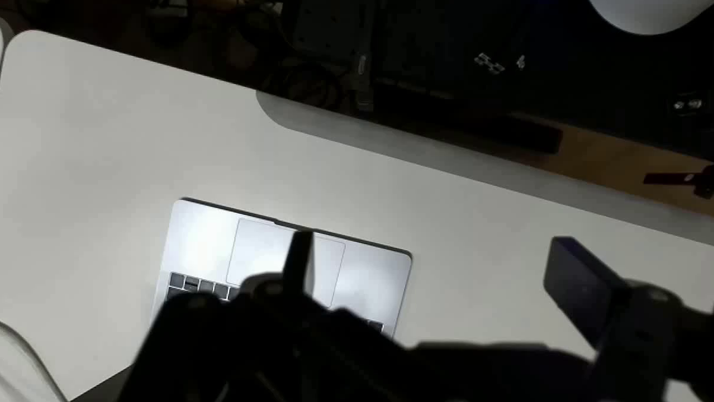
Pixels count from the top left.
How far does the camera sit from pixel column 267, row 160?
53.5 centimeters
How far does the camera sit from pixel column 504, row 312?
54.9 centimeters
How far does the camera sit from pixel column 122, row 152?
53.7 centimeters
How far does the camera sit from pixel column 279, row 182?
53.7 centimeters
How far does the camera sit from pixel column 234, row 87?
52.7 centimeters
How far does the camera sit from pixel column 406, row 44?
52.3 centimeters
